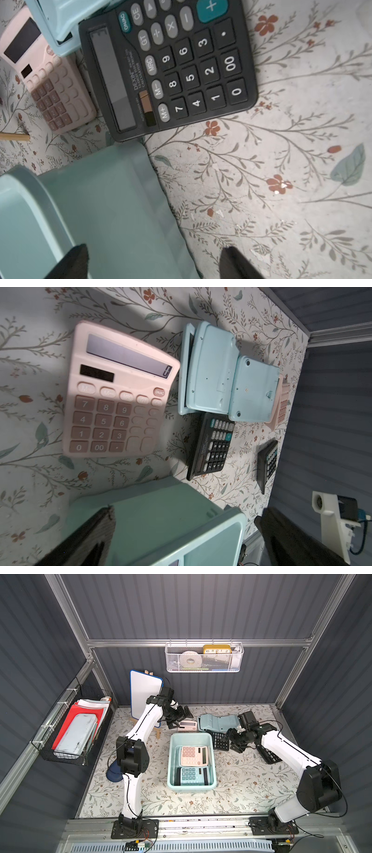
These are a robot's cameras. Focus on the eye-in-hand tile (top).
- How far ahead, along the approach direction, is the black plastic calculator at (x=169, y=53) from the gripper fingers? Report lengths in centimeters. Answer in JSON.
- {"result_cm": 13.2}
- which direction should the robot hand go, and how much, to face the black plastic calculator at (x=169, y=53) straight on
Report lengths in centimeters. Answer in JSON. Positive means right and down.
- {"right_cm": 1.1, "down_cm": -7.1}
